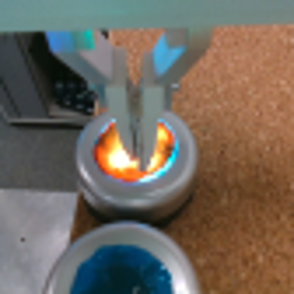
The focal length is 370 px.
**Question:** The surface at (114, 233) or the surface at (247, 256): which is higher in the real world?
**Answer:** The surface at (114, 233).

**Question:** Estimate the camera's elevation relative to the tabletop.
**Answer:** Approx. 7.8 inches.

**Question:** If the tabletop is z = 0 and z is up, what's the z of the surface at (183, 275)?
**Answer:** Approx. 1.5 inches.

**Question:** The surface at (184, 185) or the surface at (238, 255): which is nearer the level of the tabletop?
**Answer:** The surface at (238, 255).

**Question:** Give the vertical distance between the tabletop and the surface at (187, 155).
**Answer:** Approx. 1.5 inches.

